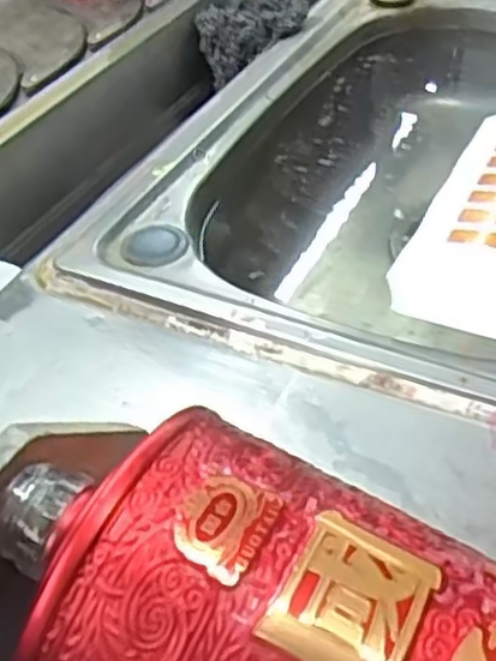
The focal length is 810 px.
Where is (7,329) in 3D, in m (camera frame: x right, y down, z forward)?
(-0.129, -0.002, 0.455)

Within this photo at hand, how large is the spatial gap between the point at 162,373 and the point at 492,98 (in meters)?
0.41

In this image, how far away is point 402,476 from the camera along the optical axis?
1.168ft

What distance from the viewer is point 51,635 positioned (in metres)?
0.17

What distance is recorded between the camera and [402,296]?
418 millimetres

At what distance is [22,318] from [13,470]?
0.841 ft

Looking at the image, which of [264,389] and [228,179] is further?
[228,179]

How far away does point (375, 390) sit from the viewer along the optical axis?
389 millimetres

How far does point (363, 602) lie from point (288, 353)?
9.89 inches

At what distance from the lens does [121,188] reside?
528 mm

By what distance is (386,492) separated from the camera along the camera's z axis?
1.156 ft

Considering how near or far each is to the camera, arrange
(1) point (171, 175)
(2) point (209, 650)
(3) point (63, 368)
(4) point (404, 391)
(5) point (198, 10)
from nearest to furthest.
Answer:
1. (2) point (209, 650)
2. (4) point (404, 391)
3. (3) point (63, 368)
4. (1) point (171, 175)
5. (5) point (198, 10)

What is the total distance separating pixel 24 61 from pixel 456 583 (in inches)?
21.66

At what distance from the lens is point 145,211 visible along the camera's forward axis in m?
0.51

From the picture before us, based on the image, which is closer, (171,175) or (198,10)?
(171,175)

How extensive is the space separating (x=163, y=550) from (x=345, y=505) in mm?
42

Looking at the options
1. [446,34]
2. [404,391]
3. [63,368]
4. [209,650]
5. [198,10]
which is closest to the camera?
[209,650]

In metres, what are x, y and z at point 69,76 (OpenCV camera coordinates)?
(-0.123, -0.177, 0.562)

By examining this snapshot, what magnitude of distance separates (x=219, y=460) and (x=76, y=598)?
0.132ft

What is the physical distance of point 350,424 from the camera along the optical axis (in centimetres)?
38.1

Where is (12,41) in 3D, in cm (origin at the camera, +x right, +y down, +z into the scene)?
(-18.5, -22.8, 63.9)

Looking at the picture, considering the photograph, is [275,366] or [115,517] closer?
[115,517]

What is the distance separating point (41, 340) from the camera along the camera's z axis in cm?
44.7
